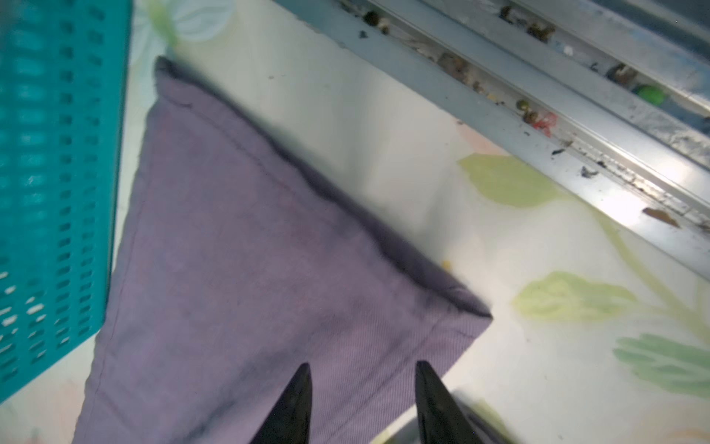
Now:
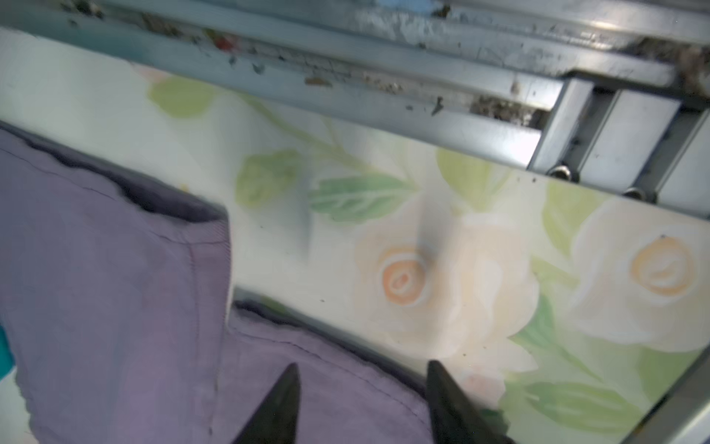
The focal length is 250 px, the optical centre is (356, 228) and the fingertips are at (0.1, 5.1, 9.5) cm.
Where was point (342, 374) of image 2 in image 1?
out of view
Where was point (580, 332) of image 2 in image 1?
out of view
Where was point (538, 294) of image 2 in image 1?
out of view
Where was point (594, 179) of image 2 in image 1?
out of view
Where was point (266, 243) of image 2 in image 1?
[522, 358]
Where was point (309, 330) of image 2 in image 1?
out of view
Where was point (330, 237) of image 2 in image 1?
[618, 388]
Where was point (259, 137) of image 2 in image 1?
[589, 261]
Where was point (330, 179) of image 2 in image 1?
[660, 337]
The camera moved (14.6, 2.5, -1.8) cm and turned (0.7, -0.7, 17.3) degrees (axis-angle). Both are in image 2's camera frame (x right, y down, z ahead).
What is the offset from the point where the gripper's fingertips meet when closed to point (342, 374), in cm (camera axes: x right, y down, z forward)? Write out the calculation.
In image 1: out of view, so can't triangulate
Depth by eye ≈ 14.8 cm
Right of the camera ≈ -0.9 cm
Down from the camera ≈ 8.1 cm
From the fingertips = (right, down, depth) - fingertips = (-0.9, 8.1, 14.8) - (0.1, 5.1, 9.5) = (-1.0, 3.0, 5.3) cm
Between the fingers? no
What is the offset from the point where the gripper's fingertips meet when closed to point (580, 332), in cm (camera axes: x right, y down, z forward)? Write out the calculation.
In image 1: out of view, so can't triangulate
Depth by eye ≈ 11.0 cm
Right of the camera ≈ 9.9 cm
Down from the camera ≈ 4.3 cm
From the fingertips = (right, down, depth) - fingertips = (9.9, 4.3, 11.0) - (0.1, 5.1, 9.5) = (9.8, -0.8, 1.5) cm
Between the fingers? no
